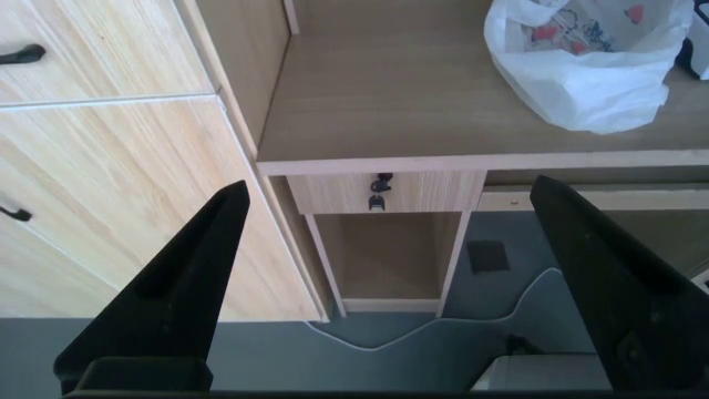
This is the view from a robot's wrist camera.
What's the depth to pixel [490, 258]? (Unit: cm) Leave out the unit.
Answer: 111.1
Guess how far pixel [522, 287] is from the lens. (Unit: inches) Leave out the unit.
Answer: 42.5
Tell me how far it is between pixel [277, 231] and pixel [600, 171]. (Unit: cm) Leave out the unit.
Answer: 50.0
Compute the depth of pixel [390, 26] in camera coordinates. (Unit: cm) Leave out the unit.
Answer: 67.4
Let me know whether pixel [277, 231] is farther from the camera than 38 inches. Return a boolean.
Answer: false
